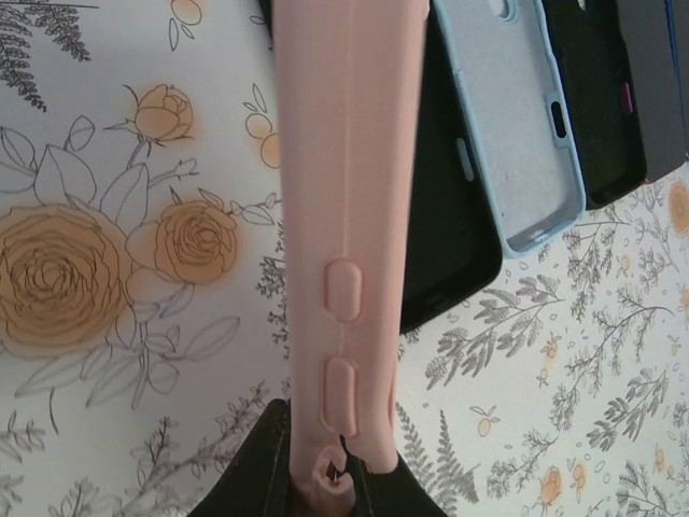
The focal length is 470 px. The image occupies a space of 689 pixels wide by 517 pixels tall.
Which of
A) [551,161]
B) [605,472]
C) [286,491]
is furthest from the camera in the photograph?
[605,472]

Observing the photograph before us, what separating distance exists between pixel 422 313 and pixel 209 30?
128mm

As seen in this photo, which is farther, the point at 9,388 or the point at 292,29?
the point at 9,388

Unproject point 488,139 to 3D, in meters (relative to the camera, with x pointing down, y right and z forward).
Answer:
(-0.056, 0.067, 0.225)

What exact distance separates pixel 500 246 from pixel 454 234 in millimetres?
22

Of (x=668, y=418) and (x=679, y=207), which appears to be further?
(x=679, y=207)

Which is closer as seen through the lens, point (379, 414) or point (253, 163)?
point (379, 414)

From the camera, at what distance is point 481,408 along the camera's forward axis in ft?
0.718

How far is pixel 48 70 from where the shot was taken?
12.0 cm

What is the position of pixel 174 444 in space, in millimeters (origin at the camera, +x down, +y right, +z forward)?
(56, -51, 136)

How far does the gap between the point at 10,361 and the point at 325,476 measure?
9.3cm

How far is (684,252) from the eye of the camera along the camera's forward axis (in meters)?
0.358

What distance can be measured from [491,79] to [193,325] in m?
0.180

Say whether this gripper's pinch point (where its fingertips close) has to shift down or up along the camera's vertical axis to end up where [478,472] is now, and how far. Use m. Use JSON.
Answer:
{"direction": "down", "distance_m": 0.063}

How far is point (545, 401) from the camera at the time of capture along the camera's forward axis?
249 millimetres

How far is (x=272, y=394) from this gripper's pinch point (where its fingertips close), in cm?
6.5

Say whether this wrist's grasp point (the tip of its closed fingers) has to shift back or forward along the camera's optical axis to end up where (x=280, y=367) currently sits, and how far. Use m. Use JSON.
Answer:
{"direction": "forward", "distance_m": 0.063}

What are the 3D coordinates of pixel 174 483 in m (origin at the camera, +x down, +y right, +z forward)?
(0.067, -0.051, 0.136)

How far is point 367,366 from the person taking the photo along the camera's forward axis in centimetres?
6.2

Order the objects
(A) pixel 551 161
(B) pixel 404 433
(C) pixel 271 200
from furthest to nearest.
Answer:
(A) pixel 551 161
(B) pixel 404 433
(C) pixel 271 200

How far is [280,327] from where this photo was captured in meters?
0.159

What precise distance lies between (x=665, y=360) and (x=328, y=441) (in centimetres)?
35.1

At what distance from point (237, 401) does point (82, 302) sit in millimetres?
57

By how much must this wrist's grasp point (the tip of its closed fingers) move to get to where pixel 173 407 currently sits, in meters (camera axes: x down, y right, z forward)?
(0.011, -0.046, 0.041)

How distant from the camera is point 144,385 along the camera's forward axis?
0.132 meters

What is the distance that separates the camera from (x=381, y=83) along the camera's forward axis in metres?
0.049

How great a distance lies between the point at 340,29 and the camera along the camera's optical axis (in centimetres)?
4.7
